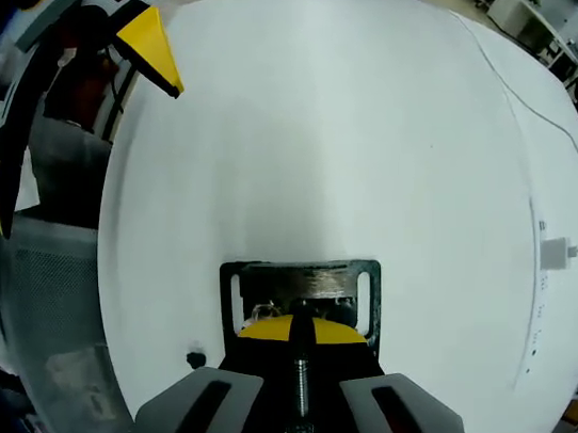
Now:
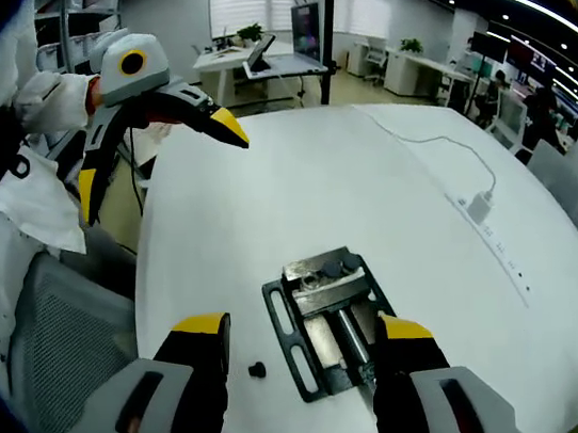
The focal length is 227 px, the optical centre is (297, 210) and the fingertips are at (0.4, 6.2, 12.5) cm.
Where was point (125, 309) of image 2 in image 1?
[89, 242]
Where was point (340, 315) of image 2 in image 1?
[298, 362]
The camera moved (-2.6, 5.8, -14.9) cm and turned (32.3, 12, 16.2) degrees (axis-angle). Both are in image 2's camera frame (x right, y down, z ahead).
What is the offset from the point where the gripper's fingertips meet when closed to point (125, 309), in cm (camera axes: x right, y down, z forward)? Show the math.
In image 1: (89, 242)
Lens distortion: too large to triangulate
Depth by eye ≈ 21.8 cm
Right of the camera ≈ -23.2 cm
Down from the camera ≈ 13.4 cm
Offset = (right, down, depth) - fingertips = (-23.2, 13.4, 21.8) - (0.4, 6.2, 12.5) = (-23.6, 7.2, 9.3) cm
Between the fingers? no
